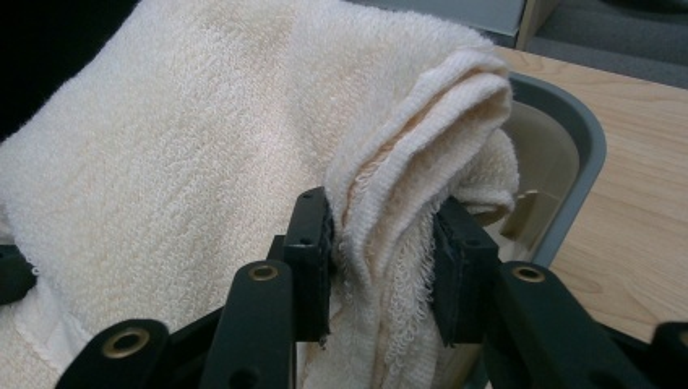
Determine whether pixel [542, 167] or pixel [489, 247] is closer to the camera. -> pixel [489, 247]
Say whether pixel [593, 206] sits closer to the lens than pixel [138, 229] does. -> no
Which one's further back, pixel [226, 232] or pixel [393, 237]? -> pixel [226, 232]
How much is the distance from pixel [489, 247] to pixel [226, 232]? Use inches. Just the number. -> 2.9
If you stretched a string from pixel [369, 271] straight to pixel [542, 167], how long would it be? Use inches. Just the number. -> 4.7
